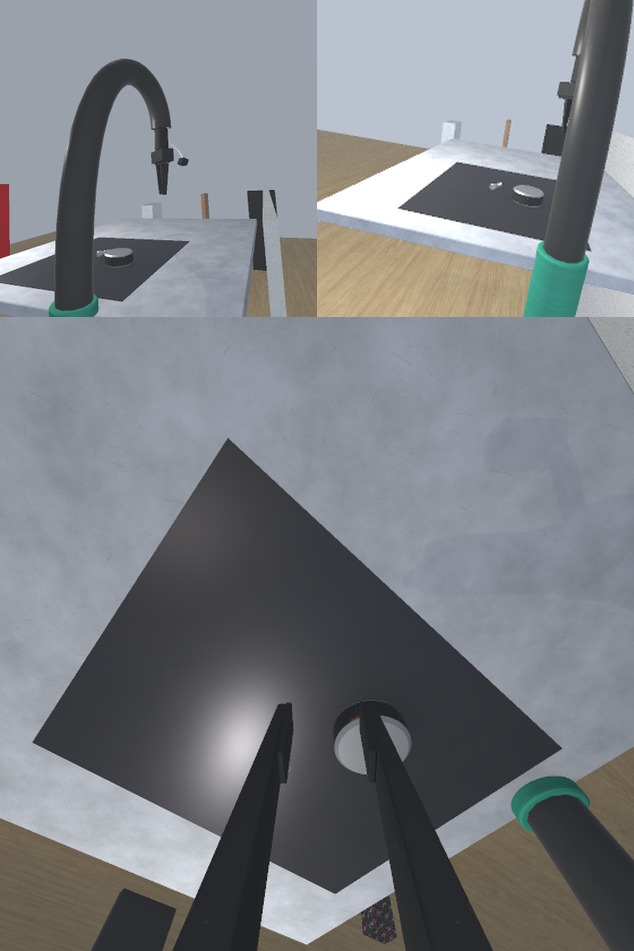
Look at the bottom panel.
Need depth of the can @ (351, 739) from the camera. 0.327 meters or so.
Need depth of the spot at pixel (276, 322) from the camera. 0.218 meters or so.
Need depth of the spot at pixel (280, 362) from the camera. 0.227 meters or so.
